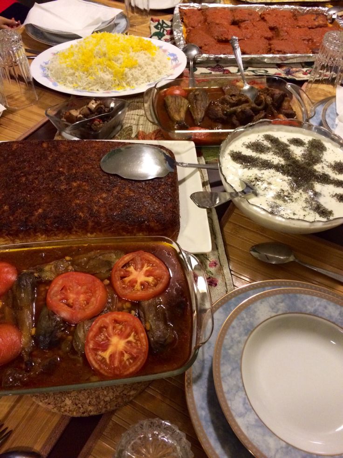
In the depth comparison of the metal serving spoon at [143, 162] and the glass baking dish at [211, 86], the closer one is the metal serving spoon.
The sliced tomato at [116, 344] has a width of 0.08 m.
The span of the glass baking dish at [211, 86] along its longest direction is 0.33 m.
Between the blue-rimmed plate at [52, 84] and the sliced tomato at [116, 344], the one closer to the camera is the sliced tomato.
